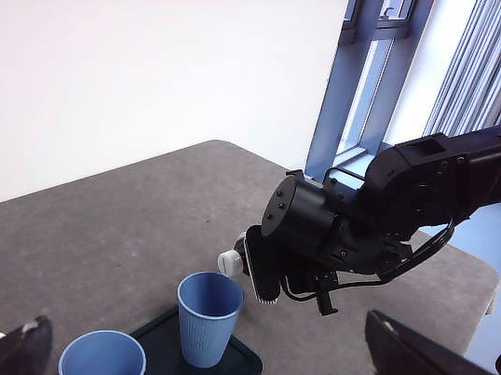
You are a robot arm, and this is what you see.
Operator: If I nudge the gripper to the left, will it move toward the white cap at [231, 265]?
Robot: Nope
Operator: Assess: does a 0.6 m forward motion of the gripper leave the fingertips short of the white cap at [231, 265]?
Robot: Nope
